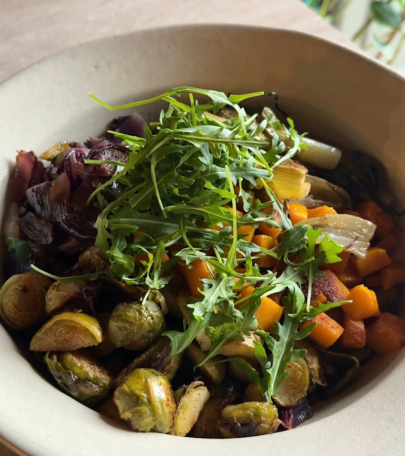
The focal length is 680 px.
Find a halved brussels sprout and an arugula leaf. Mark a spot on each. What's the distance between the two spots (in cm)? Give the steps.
Halved brussels sprout: at (67, 333), depth ≈ 34.7 cm
Arugula leaf: at (283, 345), depth ≈ 35.7 cm
Gap in the image plane ≈ 11.2 cm
Depth gap = 35.7 − 34.7 = 1.0 cm
Total distance = √(gap in the image plane² + depth gap²) = √(11.2² + 1.0²) = 11.2 cm
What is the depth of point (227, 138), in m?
0.365
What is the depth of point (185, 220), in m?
0.362
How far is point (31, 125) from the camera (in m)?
0.422
